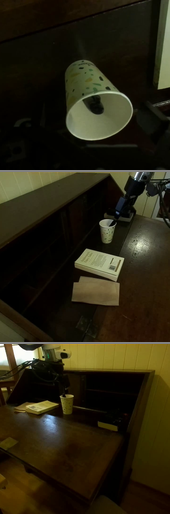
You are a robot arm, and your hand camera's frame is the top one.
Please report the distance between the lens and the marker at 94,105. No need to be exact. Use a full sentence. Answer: The z-distance from the camera to the marker at 94,105 is 20 centimetres.
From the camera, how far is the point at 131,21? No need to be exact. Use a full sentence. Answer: Looking through the camera, the point at 131,21 is about 28 centimetres away.
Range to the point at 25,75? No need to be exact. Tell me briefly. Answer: The point at 25,75 sits 29 centimetres from the camera.
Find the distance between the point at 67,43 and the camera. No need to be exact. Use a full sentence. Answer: Measured from the camera, the point at 67,43 is 28 centimetres away.
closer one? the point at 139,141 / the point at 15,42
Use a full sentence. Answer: Comparing how far the point at 139,141 and the point at 15,42 are from the camera, the nearer is the point at 15,42.
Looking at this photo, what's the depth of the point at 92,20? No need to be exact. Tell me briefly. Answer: The depth at the point at 92,20 is 26 centimetres.
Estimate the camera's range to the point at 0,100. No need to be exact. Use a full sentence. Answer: Looking through the camera, the point at 0,100 is about 30 centimetres away.
